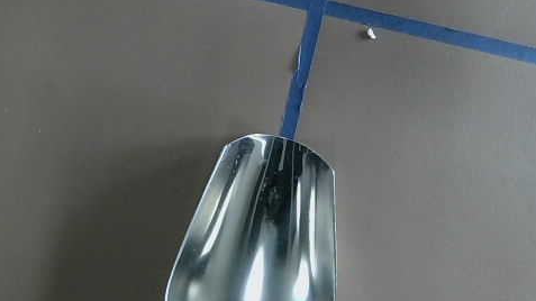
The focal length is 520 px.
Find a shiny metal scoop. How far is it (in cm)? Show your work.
Location: (251, 285)
Edges: (175, 261), (335, 266)
Apparent size = √((335 - 175)² + (266 - 261)²) = 160 px
Real size ≈ 9.7 cm
Depth = focal length · real size / apparent size = 520 · 9.7 / 160 = 31.5 cm
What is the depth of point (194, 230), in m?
0.31
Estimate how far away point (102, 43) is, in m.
0.34
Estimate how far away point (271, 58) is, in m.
0.34
